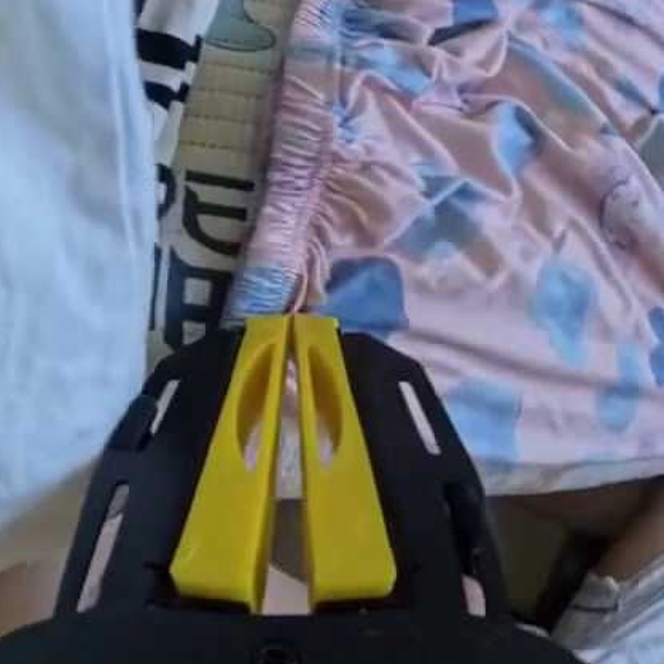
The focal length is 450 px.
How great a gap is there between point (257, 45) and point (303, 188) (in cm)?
7.6

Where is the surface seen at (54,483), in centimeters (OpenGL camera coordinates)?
(-6.1, -3.5, -8.4)

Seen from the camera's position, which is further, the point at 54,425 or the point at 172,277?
the point at 172,277

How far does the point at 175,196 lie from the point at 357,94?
96 mm

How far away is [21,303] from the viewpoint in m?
0.066

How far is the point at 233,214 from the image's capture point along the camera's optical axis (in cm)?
18.0

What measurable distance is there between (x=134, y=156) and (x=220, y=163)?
11.5cm

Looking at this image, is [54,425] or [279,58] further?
[279,58]

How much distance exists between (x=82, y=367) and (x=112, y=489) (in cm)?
2.6

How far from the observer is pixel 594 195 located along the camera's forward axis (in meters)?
0.241

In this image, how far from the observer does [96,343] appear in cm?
8.2

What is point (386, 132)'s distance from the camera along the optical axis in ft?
0.653

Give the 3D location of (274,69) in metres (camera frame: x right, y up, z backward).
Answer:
(-0.024, 0.119, -0.181)

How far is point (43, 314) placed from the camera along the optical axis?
0.071m

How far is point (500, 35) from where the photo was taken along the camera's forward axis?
21.7cm

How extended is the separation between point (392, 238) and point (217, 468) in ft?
0.488

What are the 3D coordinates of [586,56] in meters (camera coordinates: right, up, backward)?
(0.189, 0.193, -0.257)

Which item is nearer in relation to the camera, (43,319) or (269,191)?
(43,319)

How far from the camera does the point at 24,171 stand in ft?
0.192

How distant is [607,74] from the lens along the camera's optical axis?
265 mm

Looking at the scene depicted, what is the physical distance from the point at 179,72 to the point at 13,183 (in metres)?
0.125

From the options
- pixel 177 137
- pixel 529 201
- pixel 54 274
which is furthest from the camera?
pixel 529 201

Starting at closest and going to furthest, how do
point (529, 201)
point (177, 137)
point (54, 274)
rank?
1. point (54, 274)
2. point (177, 137)
3. point (529, 201)
